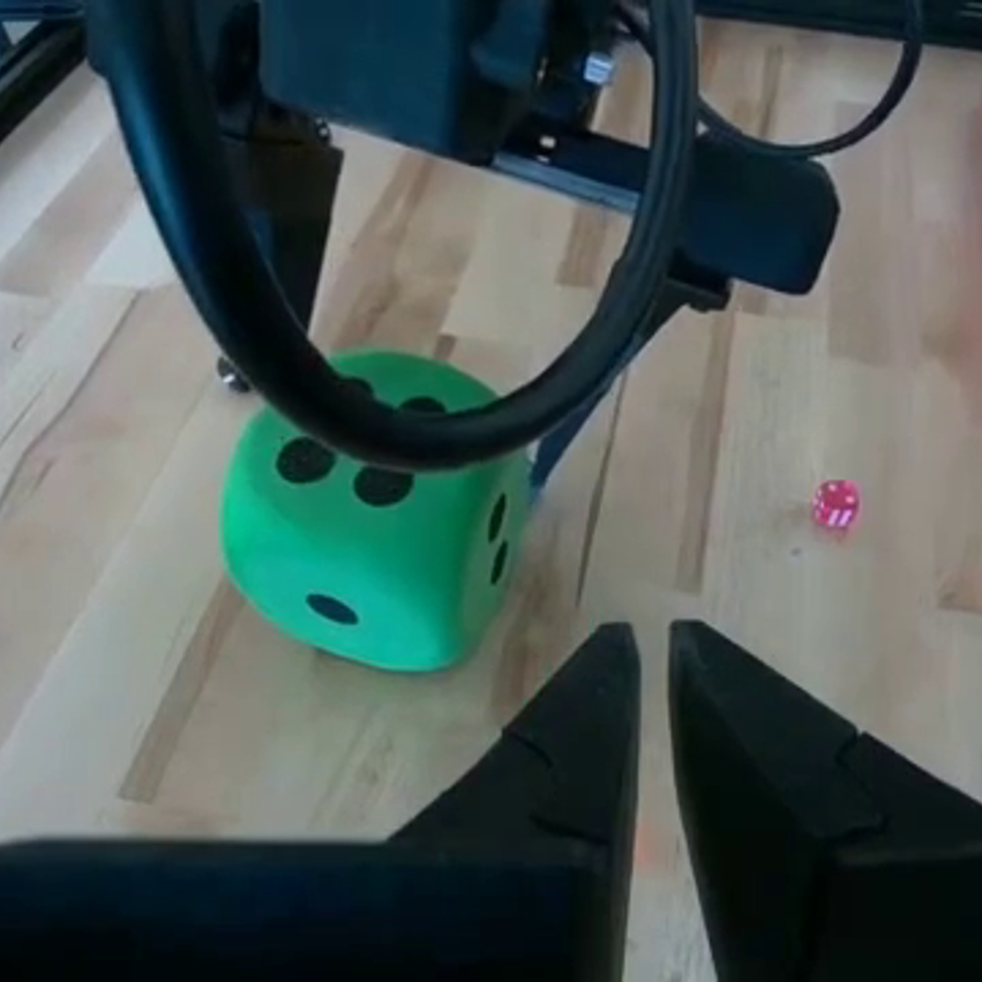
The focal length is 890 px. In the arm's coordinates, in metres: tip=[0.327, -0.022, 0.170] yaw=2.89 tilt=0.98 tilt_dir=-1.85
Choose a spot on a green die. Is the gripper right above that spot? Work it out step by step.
Green die: at (369, 549)
Spot straight below the gripper: (588, 935)
Error right in the image ≈ -0.063 m
Error up in the image ≈ 0.085 m
Image right, in the arm's axes = (cos(yaw), sin(yaw)) = (cos(2.89), sin(2.89)) = (-0.969, 0.249)
Image up, in the arm's axes = (-sin(yaw), cos(yaw)) = (-0.249, -0.969)
Move = error right * image right + error up * image up = -0.063 * (-0.969, 0.249) + 0.085 * (-0.249, -0.969) = (0.040, -0.098) m
Target = tip + move = (0.327, -0.022) + (0.040, -0.098) = (0.367, -0.120) m
Distance to move = sqrt(0.040^2 + (-0.098)^2) = 0.106 m
Lined up (within 0.02 m)? 0.106 >= 0.02, so no
